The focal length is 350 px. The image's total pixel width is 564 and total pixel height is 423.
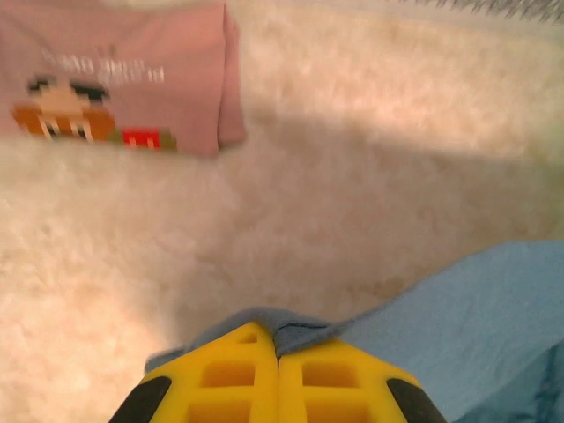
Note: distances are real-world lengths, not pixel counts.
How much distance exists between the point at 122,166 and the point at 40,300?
171 mm

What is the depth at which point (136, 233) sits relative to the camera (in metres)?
0.398

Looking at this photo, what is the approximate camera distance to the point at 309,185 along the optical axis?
447 millimetres

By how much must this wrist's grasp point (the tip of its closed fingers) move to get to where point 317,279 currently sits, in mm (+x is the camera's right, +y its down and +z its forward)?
(49, 44, 322)

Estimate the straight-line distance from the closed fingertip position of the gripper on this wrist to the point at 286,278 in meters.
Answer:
0.319

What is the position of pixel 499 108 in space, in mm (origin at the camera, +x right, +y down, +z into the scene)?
(345, -163, 530)

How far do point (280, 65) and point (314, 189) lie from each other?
190 millimetres

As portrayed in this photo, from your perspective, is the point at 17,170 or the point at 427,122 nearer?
the point at 17,170

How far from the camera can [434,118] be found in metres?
0.506

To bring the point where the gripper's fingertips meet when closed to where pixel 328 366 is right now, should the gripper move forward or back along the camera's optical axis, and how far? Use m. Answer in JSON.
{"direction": "back", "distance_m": 0.022}

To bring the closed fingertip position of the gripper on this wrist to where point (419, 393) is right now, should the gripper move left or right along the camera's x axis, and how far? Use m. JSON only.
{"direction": "right", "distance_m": 0.024}

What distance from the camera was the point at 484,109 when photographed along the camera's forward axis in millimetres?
525

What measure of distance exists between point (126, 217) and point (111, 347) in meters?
0.143

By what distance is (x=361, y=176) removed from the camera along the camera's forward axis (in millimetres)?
462

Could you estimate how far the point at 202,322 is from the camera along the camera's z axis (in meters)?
0.383

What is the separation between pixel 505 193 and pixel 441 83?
0.624 feet

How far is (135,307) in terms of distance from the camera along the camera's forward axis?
377mm

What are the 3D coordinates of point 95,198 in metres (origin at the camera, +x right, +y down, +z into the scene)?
(-0.211, -0.018, 0.402)

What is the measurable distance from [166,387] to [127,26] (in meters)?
0.498

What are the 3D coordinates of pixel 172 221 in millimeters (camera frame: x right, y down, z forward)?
(-122, 8, 408)

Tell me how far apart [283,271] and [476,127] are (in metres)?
0.367

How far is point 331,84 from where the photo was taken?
0.495 meters

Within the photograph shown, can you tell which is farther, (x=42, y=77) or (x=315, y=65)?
(x=315, y=65)

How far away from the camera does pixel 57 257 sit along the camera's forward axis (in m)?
0.379
